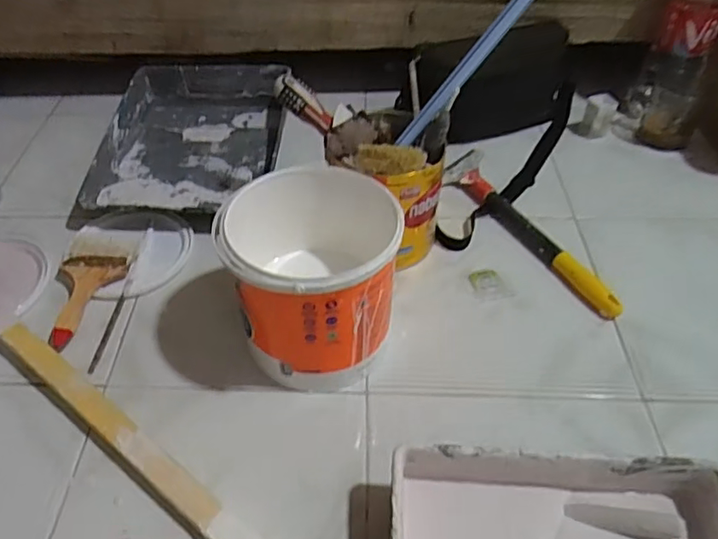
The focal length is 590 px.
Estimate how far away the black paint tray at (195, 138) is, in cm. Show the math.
Edge pixels: (77, 204), (288, 68)
True span across the line of sight ≈ 41.9 cm
Span in pixels = √((288 - 77)² + (204 - 68)²) = 251 px
Depth = focal length × true span / span in pixels = 590 × 41.9 / 251 = 98.5 cm
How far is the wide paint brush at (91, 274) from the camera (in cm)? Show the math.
Edge pixels: (117, 230), (56, 351)
True span across the line of sight ≈ 18.1 cm
Span in pixels = √((117 - 56)² + (351 - 230)²) = 136 px
Depth = focal length × true span / span in pixels = 590 × 18.1 / 136 = 78.5 cm
